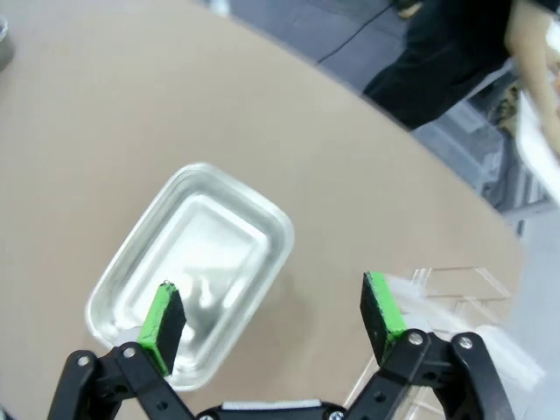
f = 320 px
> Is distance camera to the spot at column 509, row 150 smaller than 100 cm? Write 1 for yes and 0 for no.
0
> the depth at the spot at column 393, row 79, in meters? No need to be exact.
0.70 m.
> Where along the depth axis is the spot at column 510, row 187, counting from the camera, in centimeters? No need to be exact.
The spot at column 510, row 187 sits about 160 cm away.
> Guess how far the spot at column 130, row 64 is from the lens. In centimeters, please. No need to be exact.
36 cm from the camera.
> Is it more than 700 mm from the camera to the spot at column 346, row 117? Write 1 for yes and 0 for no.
0
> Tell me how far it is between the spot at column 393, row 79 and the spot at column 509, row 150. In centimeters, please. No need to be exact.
Close to 158 cm.
